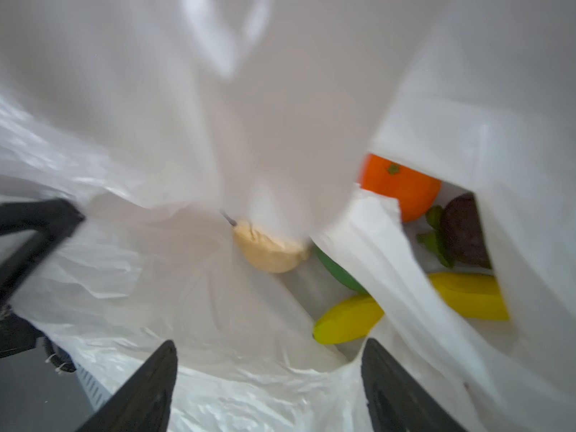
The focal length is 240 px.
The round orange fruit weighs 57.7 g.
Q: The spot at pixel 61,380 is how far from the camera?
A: 0.376 m
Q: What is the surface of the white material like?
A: Wrinkled and creased, with soft folds
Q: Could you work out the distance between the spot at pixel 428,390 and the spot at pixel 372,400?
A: 0.114 m
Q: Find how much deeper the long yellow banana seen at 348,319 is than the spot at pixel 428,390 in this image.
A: 0.043 m
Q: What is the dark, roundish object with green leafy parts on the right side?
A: It looks like a mangosteen, possibly a toy one.
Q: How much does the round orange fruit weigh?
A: The round orange fruit weighs 57.7 g.
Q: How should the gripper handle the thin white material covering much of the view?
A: Move it aside gently to avoid tearing it.
